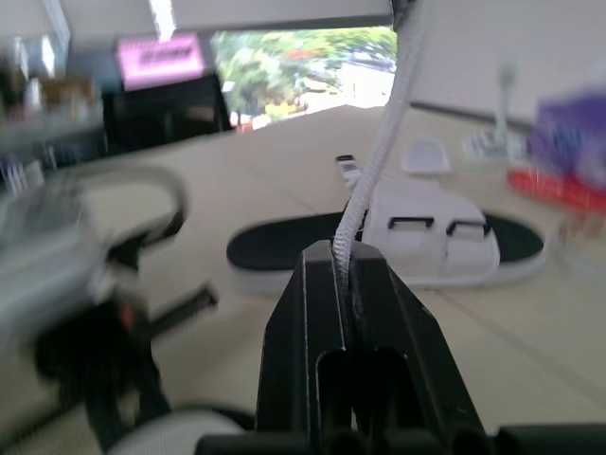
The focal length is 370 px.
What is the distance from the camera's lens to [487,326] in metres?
0.246

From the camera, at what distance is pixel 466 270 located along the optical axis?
0.273 metres

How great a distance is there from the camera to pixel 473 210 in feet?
0.919

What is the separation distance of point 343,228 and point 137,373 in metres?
0.159

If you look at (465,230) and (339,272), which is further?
(465,230)

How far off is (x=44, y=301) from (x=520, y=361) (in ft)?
0.809

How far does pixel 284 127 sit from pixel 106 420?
0.634m

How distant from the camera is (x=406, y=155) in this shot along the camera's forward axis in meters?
0.403

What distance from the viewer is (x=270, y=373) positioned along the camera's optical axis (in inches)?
2.36

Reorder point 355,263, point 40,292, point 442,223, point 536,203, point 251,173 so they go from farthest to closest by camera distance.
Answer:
1. point 251,173
2. point 536,203
3. point 442,223
4. point 40,292
5. point 355,263

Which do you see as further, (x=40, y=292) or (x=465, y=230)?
(x=465, y=230)

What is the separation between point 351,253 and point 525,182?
0.382m

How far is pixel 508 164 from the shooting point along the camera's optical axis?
1.472ft

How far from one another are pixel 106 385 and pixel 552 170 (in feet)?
1.436

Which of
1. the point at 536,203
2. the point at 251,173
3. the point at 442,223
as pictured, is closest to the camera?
the point at 442,223

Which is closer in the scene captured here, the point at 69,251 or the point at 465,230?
the point at 69,251

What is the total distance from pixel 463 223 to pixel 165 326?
21.3cm

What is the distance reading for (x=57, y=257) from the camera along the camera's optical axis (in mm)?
138

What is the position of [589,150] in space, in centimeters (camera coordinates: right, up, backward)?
(26.9, 7.6, -34.3)

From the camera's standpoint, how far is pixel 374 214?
10.60 inches

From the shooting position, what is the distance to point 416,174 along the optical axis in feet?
1.219

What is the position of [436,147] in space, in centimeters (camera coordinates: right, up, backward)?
(14.6, 9.2, -40.5)

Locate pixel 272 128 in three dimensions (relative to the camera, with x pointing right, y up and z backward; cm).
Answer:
(-6.3, 20.3, -73.5)
